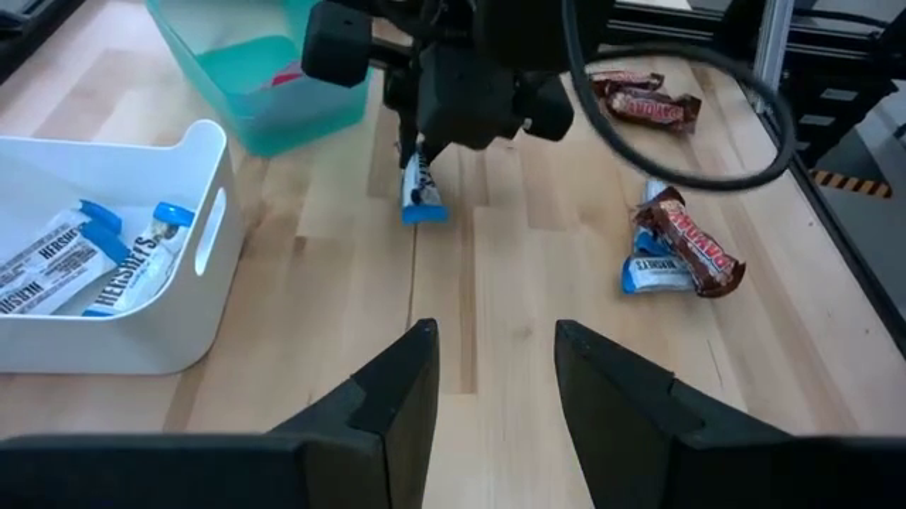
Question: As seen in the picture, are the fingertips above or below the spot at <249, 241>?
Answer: Below

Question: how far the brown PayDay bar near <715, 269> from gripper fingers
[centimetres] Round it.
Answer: Approximately 27 cm

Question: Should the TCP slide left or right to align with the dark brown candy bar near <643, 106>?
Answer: Right

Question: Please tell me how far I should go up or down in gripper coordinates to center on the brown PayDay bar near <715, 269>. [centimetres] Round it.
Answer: Down by 6 cm

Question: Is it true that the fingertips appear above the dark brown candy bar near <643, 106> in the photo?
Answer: No

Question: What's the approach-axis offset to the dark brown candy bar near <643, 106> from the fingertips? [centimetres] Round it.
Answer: Approximately 38 cm

